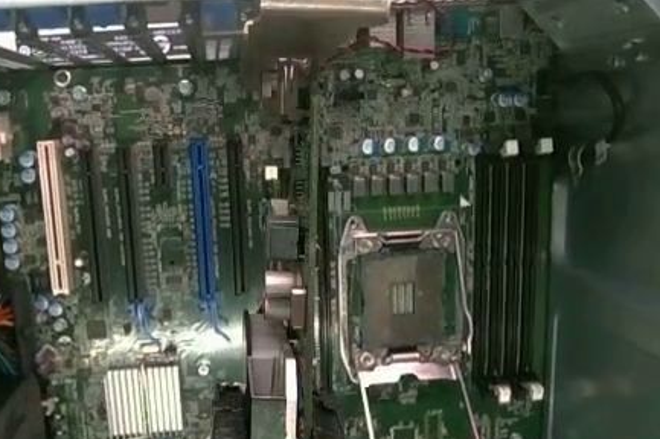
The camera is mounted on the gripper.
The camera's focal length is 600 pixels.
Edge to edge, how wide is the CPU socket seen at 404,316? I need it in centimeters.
7.8 cm
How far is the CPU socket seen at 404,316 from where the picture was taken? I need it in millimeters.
360 mm
